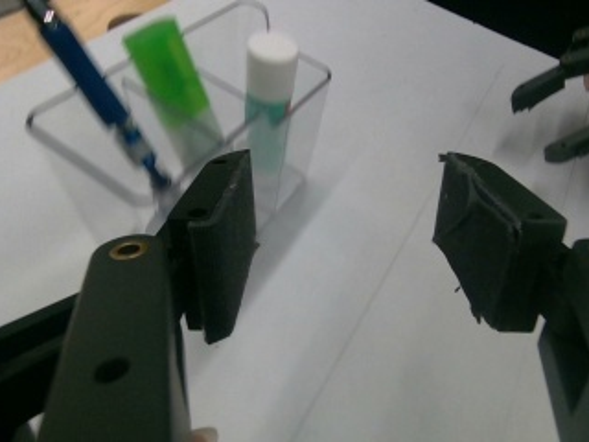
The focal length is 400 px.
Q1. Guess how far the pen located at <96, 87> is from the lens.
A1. The pen located at <96, 87> sits about 145 mm away.

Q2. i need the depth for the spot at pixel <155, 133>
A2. Approximately 186 mm.

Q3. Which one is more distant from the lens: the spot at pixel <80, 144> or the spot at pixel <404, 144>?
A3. It's the spot at pixel <404, 144>.

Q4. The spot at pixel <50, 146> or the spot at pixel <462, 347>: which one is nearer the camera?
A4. The spot at pixel <50, 146> is closer.

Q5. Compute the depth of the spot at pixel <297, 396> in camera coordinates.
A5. It's about 199 mm away.

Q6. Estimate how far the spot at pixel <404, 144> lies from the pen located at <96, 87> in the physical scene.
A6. Approximately 229 mm.

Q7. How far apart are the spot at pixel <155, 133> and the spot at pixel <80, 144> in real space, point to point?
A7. That's roughly 31 mm.

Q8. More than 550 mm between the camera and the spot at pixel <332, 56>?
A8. No

